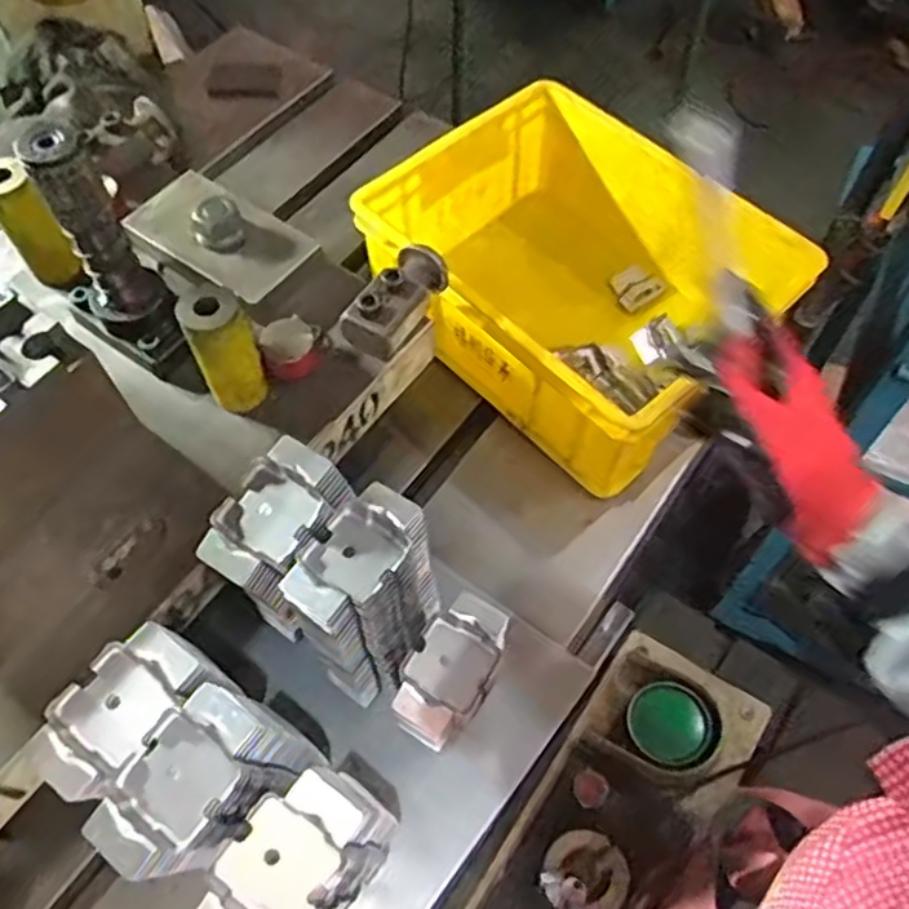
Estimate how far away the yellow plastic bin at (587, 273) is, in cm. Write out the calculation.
Opposite edges: (357, 188), (654, 455)
Physical size ~ 37.4 cm
Size in the image = sqrt((654 - 357)**2 + (455 - 188)**2) = 399 px
Focal length ~ 780 px
Depth = focal length * physical size / size in the image = 780 * 37.4 / 399 = 73.1 cm
